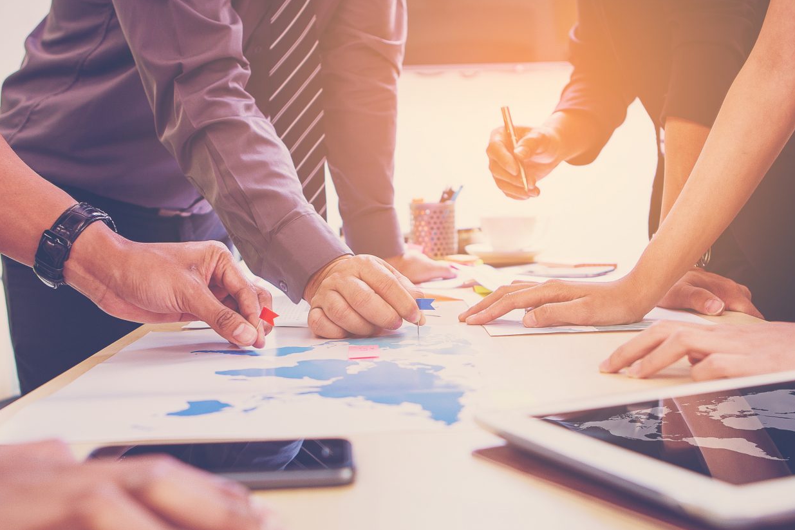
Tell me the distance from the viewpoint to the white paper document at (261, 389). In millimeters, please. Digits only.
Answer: 588
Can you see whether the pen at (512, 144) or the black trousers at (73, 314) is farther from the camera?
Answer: pen
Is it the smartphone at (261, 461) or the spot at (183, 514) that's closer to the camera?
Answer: spot at (183, 514)
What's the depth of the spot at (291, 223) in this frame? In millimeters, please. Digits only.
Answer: 805
